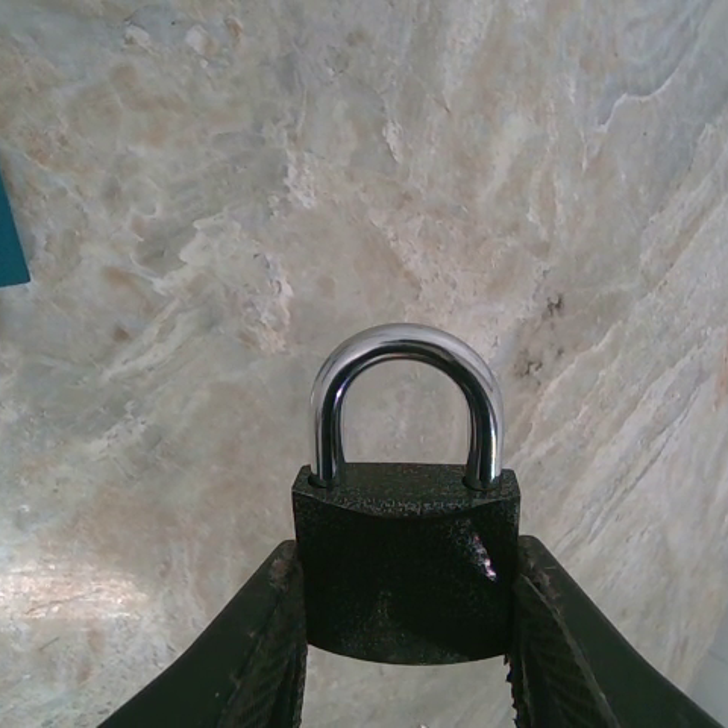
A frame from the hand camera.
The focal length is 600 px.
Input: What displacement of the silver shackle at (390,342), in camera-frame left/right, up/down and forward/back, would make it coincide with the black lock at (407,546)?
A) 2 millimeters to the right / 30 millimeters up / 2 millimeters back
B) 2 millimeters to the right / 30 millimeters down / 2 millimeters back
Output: B) 2 millimeters to the right / 30 millimeters down / 2 millimeters back
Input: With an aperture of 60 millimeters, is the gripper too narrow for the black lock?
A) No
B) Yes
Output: A) No
